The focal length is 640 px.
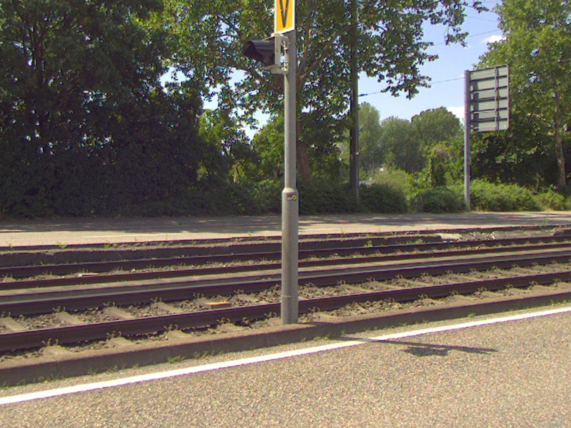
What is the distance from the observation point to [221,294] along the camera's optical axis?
8.96 m

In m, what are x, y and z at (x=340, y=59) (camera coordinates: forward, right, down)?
(31.20, 2.56, -7.14)

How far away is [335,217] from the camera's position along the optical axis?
2673 cm

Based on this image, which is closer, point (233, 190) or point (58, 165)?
point (58, 165)

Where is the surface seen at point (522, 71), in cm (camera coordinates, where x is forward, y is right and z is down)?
(4689, 1585, -952)

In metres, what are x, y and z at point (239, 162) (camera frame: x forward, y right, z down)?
(35.76, -2.66, -2.76)

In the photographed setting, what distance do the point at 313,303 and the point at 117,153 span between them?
1733 cm

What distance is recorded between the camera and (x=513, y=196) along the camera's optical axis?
42596 mm

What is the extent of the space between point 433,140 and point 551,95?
27.5 feet

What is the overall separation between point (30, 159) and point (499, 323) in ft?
59.6

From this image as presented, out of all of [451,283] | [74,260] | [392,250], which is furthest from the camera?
[392,250]

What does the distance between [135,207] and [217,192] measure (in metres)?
4.23

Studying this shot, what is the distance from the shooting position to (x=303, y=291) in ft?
31.2

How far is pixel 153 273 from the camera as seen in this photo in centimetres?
995

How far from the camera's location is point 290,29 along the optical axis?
621cm

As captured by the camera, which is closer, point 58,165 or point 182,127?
point 58,165

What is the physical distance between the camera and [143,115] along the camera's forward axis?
2400cm

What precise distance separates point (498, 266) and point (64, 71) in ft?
46.3

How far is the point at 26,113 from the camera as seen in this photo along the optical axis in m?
21.4

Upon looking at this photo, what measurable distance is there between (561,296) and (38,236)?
11.4 metres

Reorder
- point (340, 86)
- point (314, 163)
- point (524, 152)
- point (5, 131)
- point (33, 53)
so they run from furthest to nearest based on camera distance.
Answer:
point (524, 152)
point (314, 163)
point (340, 86)
point (33, 53)
point (5, 131)

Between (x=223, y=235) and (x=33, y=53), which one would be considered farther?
(x=33, y=53)

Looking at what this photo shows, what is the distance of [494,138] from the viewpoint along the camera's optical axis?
4835 cm
